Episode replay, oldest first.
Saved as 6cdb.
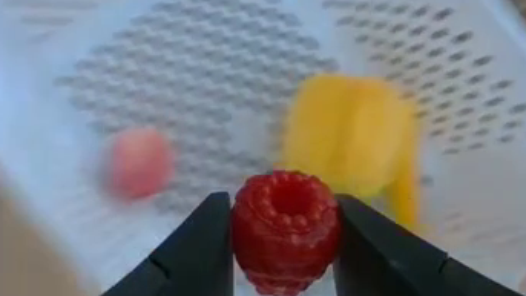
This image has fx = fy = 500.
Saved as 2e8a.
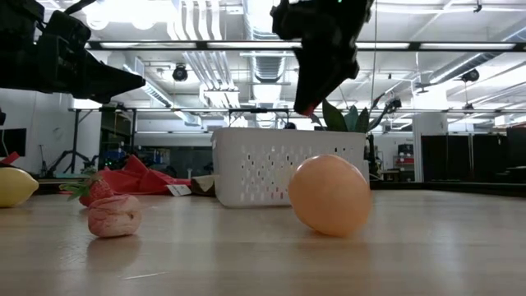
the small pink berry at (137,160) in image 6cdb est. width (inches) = 1.1
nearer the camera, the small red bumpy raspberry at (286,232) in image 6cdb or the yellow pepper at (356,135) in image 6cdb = small red bumpy raspberry
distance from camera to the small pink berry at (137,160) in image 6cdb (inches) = 8.1
